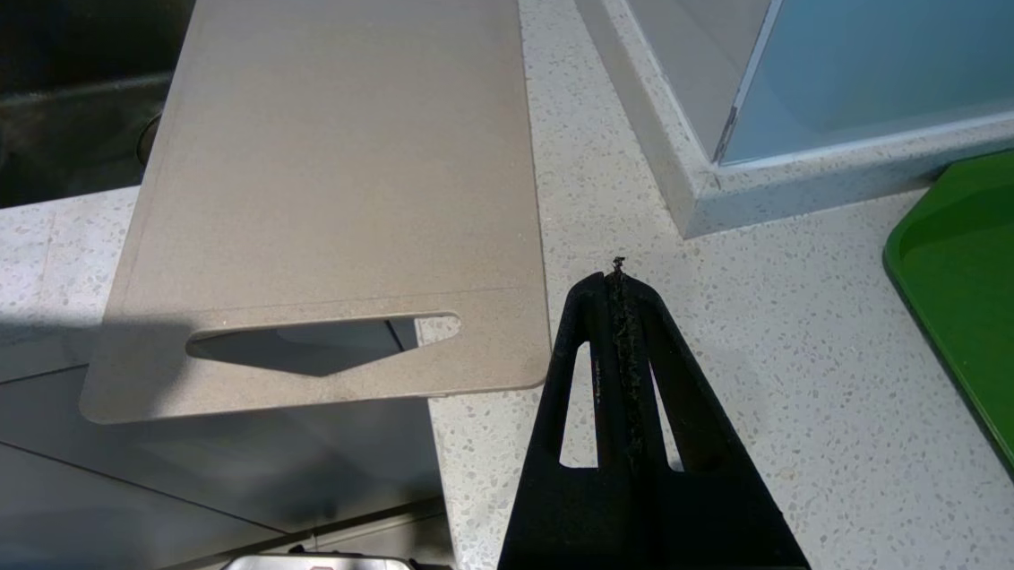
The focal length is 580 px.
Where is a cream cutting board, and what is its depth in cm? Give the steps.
Position in the image: (338, 197)
Edge pixels: (136, 207), (532, 173)
Span in the image = √((532 - 136)² + (207 - 173)²) = 397 px
True span ≈ 25.4 cm
Depth = focal length · true span / span in the image = 580 · 25.4 / 397 = 37.1 cm
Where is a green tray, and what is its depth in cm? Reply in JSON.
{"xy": [1007, 246], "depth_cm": 37.1}
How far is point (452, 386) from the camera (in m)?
0.315
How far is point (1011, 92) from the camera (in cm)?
34.7
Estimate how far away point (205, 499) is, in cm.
71.8
